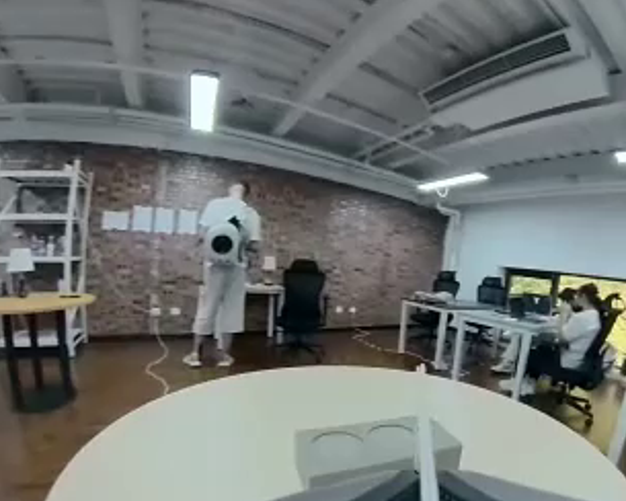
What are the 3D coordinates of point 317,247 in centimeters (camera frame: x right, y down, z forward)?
(5.3, -4.5, 447.2)

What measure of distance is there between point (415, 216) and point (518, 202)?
5.491 ft

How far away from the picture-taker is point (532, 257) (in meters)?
3.715

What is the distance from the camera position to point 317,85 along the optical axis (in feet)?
8.777

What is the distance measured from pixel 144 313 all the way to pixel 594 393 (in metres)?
5.063

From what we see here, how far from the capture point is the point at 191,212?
12.846ft

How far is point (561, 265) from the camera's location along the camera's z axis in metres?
3.290

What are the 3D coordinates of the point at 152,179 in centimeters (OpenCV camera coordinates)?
(-189.0, -85.6, 376.3)

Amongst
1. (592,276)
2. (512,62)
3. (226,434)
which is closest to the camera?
(226,434)

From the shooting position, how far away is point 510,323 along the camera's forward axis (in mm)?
2114

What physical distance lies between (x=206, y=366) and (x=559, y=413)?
3.183 meters

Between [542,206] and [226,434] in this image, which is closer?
[226,434]

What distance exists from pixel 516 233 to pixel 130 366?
5077 mm

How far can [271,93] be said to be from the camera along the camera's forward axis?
3362 millimetres

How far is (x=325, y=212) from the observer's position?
4513mm

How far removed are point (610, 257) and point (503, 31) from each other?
9.670 ft

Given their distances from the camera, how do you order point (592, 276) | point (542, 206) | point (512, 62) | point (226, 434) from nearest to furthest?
point (226, 434) → point (512, 62) → point (592, 276) → point (542, 206)

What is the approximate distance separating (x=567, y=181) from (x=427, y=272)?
2786 millimetres

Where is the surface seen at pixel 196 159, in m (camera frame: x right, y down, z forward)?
(-1.434, -1.115, 3.935)

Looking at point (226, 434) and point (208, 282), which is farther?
point (208, 282)

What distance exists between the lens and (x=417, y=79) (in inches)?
103.97

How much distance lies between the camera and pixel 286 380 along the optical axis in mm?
807
